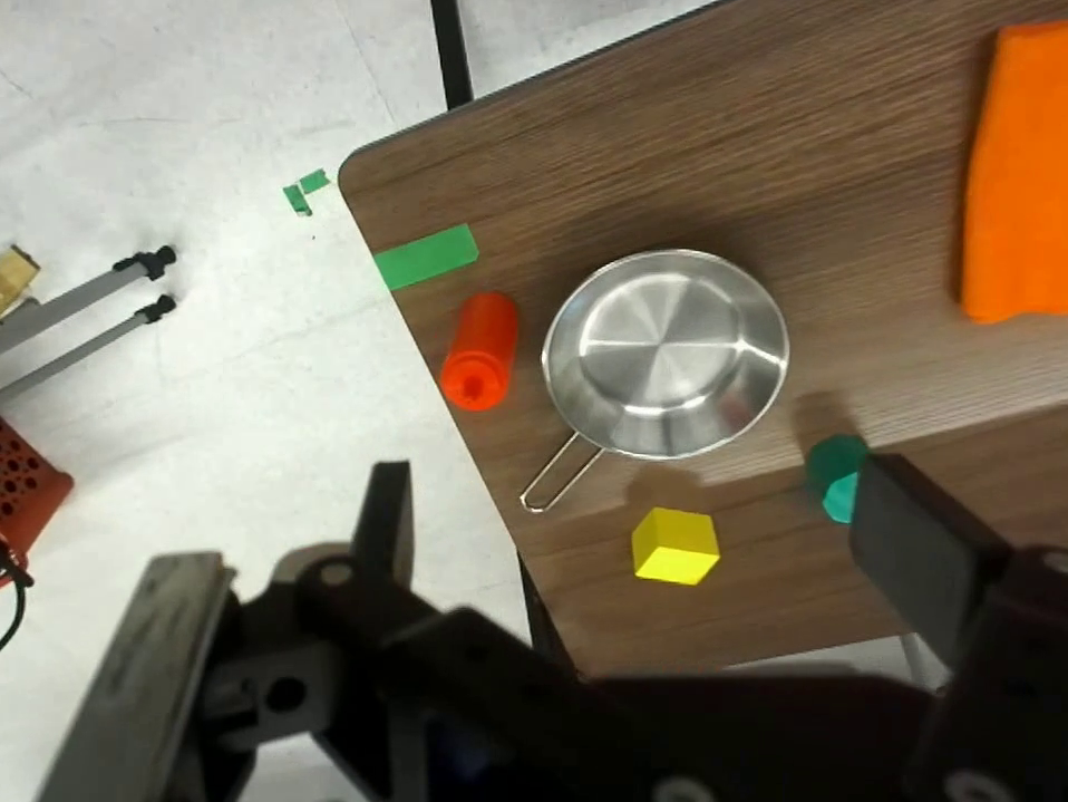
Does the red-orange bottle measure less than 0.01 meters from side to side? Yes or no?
No.
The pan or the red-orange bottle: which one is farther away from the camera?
Checking the pan against the red-orange bottle, the farther from the camera turns out to be the pan.
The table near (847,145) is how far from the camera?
The table has a depth from the camera of 0.420 meters.
